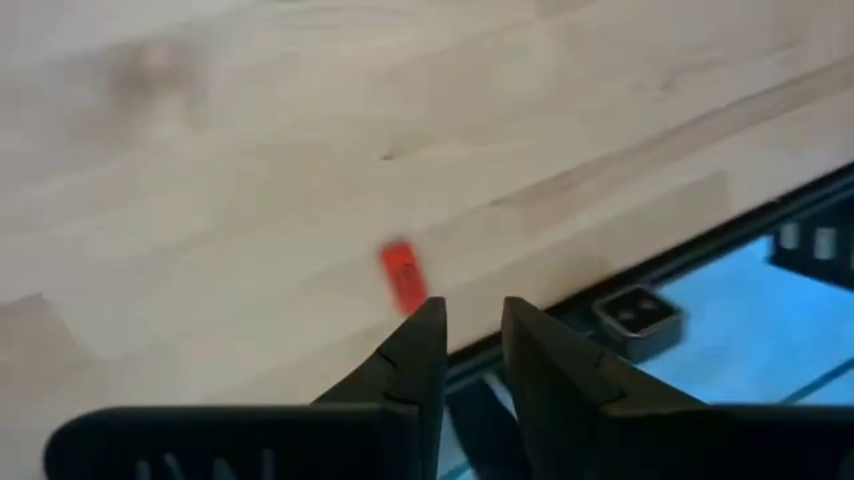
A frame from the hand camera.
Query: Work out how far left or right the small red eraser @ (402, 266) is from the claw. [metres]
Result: I'd say 0.028 m left.
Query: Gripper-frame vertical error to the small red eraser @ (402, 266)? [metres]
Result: You'd move 0.049 m down.
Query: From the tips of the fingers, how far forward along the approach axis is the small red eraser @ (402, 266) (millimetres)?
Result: Close to 151 mm.
